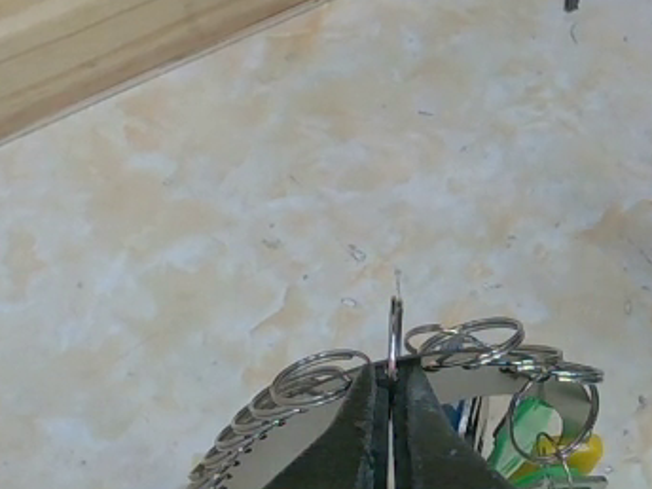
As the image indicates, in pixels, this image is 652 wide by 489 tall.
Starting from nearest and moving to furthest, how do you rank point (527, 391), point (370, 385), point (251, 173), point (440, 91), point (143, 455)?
point (370, 385)
point (527, 391)
point (143, 455)
point (251, 173)
point (440, 91)

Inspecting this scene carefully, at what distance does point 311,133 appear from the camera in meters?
0.367

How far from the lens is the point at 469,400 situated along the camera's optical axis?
6.29 inches

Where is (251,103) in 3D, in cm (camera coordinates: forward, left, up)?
(38.3, 3.7, 7.1)

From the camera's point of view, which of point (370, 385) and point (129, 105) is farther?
point (129, 105)

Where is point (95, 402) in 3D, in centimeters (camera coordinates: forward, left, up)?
(29.0, 8.8, -6.1)

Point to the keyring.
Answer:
(467, 344)

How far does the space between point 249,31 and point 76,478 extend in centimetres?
24.9

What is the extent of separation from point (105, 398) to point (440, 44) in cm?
24.8

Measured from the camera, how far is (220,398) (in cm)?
28.7

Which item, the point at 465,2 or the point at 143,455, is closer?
the point at 143,455

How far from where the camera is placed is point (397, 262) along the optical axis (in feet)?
1.042

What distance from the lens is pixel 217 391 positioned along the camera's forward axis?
289mm

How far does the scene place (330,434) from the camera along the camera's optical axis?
0.349ft

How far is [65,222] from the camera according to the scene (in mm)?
345

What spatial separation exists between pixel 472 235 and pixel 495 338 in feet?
0.171

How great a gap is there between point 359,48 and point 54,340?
214mm

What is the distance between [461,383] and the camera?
0.481 feet
